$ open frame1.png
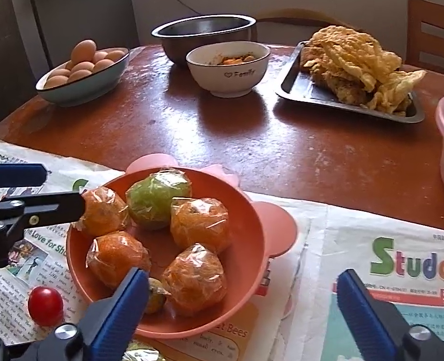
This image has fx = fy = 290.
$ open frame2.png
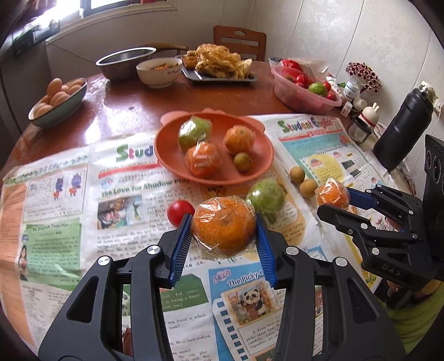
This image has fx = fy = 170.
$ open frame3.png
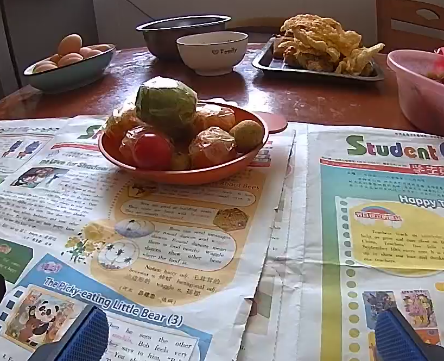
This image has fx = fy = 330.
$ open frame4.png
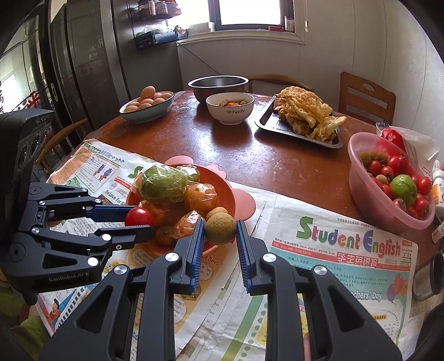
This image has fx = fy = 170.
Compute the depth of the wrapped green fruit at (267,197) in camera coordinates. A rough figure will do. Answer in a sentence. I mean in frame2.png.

The photo places the wrapped green fruit at (267,197) at a depth of 6 in.

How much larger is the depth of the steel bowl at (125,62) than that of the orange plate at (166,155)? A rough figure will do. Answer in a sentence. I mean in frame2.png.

The front-to-back separation from the orange plate at (166,155) back to the steel bowl at (125,62) is 4 in.

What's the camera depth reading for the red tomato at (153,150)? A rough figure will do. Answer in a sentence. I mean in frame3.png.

Along the camera's viewing axis, the red tomato at (153,150) is 9 in out.

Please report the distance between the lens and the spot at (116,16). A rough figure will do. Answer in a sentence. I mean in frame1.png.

The spot at (116,16) lies at roughly 40 in from the camera.

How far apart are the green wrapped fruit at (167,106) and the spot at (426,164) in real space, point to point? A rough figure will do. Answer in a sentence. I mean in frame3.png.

The segment joining the green wrapped fruit at (167,106) and the spot at (426,164) has a length of 9 in.

